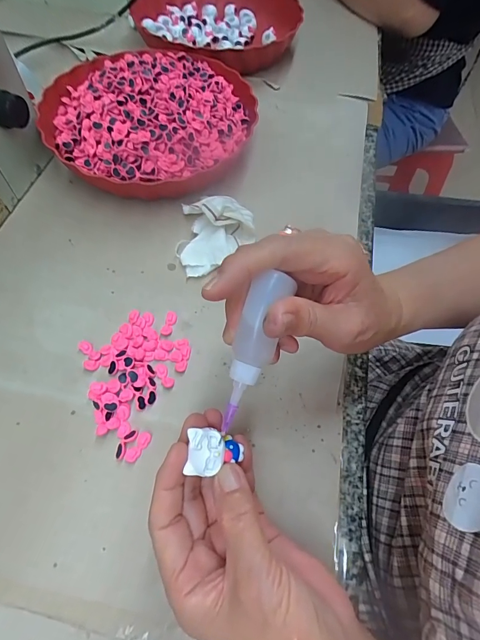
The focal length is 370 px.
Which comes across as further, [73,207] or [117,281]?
[73,207]

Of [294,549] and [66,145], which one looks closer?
[294,549]

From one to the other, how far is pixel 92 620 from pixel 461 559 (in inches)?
8.64

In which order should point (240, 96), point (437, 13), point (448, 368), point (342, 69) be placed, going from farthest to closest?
1. point (342, 69)
2. point (437, 13)
3. point (240, 96)
4. point (448, 368)

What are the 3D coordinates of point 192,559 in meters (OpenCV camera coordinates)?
(-0.025, 0.127, 0.195)

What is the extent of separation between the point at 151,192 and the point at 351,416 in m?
0.291

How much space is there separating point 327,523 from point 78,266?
0.319 metres

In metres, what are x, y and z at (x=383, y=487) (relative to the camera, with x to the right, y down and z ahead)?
(0.110, 0.128, 0.283)

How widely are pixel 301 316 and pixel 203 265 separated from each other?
196mm

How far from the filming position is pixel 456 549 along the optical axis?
0.175 metres

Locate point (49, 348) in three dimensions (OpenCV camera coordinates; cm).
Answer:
(-16.6, 2.4, 32.2)

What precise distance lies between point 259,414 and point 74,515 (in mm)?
150

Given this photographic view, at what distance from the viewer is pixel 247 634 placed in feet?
0.545

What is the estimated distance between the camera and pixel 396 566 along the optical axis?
23.8 centimetres

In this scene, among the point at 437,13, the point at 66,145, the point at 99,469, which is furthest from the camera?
the point at 437,13

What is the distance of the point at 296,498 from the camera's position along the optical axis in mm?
269

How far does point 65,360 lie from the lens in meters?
0.316

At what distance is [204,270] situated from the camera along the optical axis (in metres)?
0.364

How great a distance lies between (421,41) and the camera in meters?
0.740

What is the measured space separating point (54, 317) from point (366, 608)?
349 millimetres

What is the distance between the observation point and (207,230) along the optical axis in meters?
0.370

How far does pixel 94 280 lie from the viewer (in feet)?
1.184

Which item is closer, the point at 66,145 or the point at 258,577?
the point at 258,577
